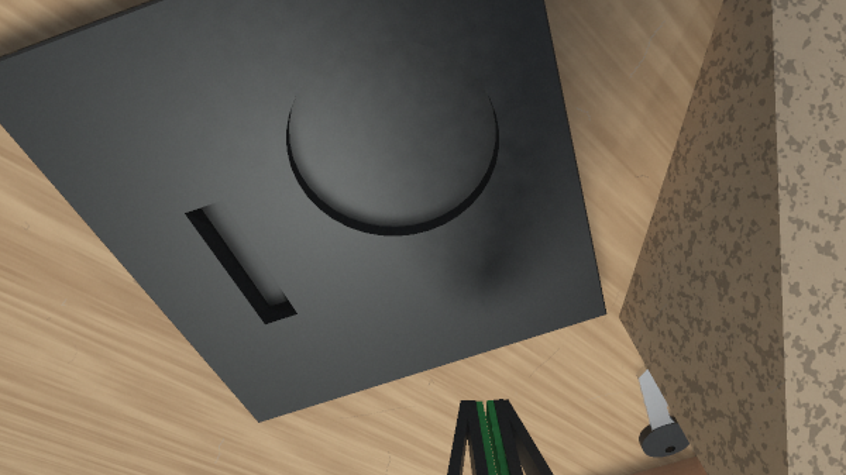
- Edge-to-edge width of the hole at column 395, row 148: 45 millimeters
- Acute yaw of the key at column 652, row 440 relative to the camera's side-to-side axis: 59 degrees
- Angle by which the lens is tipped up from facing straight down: 34 degrees
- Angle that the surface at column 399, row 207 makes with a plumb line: 90 degrees
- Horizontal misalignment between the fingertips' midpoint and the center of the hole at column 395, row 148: 55 millimeters
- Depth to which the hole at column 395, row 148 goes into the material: 4 millimeters
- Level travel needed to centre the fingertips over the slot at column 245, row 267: 58 millimeters
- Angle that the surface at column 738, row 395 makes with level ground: 90 degrees
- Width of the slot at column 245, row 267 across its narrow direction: 9 millimeters
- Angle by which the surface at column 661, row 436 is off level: 1 degree
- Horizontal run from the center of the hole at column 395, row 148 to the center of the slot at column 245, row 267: 46 millimeters
